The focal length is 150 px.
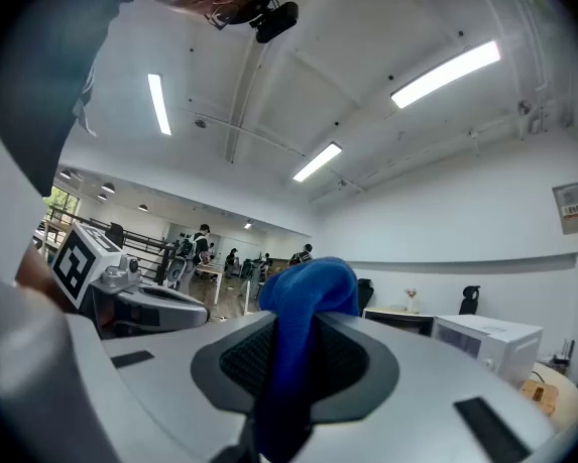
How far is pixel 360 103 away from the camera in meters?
1.641

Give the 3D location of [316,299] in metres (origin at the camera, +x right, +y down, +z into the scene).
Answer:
(0.019, 0.048, 0.102)

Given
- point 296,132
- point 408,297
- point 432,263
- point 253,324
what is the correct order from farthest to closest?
point 296,132 > point 408,297 > point 432,263 > point 253,324

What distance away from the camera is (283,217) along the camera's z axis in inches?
161.96

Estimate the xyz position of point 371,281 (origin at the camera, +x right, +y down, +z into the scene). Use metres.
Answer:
(1.551, 0.946, 2.552)

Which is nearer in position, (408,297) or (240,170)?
(408,297)

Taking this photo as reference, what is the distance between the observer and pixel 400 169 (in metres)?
2.238

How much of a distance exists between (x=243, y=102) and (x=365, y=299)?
3.983 meters

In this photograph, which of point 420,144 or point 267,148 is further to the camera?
point 267,148

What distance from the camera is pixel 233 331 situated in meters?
0.073

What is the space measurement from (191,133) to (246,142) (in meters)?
1.435

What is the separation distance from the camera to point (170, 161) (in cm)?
305.0

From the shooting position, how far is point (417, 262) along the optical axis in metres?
1.837

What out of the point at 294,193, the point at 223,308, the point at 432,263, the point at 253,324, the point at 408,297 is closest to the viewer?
the point at 253,324

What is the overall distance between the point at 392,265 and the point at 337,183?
7.106 feet

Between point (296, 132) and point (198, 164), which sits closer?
point (296, 132)

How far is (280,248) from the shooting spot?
5214mm

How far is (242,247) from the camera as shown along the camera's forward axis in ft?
16.924

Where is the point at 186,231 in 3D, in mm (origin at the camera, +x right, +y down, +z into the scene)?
(-3518, -19, 4692)

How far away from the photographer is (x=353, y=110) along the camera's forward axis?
1838 millimetres

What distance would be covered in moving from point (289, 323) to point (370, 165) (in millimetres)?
3258

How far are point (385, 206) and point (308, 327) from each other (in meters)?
3.115

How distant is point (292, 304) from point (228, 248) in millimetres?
5318
